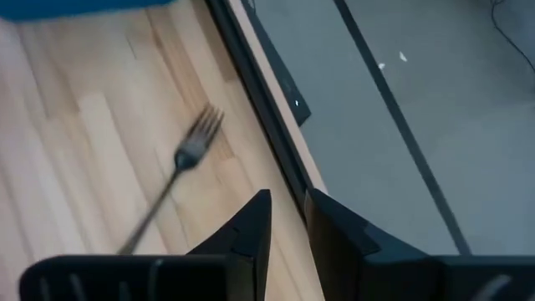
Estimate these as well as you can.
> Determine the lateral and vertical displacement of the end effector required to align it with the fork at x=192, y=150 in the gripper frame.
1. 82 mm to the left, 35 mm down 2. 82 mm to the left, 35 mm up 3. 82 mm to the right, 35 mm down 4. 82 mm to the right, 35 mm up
1.
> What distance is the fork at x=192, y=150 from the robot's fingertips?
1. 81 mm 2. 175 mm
2.
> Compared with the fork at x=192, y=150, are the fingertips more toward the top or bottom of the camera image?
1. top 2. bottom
2.
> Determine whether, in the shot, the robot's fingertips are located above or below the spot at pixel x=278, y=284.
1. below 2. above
2.
